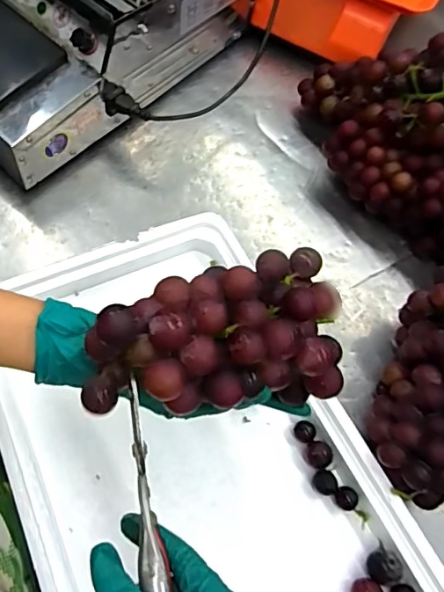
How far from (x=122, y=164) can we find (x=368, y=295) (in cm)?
36.4

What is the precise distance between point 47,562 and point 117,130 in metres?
0.54

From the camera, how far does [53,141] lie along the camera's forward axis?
0.58m

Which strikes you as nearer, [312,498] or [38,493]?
[38,493]

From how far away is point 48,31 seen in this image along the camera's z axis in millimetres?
596

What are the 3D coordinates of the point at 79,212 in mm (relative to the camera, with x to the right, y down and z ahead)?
(-193, -115, 631)

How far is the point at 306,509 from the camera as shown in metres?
0.51

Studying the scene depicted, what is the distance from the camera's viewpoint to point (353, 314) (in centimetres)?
62.3

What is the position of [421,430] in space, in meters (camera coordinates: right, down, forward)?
(0.169, 0.113, 0.490)

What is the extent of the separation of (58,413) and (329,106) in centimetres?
53.1

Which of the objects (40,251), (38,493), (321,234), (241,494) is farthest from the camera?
(321,234)

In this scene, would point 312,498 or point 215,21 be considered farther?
point 215,21

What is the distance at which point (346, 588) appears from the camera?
49.2cm

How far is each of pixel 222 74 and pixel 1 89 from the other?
35.7 cm

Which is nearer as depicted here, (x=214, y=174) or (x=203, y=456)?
(x=203, y=456)

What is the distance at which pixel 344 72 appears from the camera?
68.1 cm

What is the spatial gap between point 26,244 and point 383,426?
0.45m

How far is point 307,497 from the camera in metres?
0.52

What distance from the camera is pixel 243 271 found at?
0.35 m

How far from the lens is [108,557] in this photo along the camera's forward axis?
264mm

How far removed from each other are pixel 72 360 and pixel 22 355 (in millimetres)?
38

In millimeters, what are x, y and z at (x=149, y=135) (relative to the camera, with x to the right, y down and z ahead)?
(-112, -239, 698)

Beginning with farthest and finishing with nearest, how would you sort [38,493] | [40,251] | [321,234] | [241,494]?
[321,234] → [40,251] → [241,494] → [38,493]
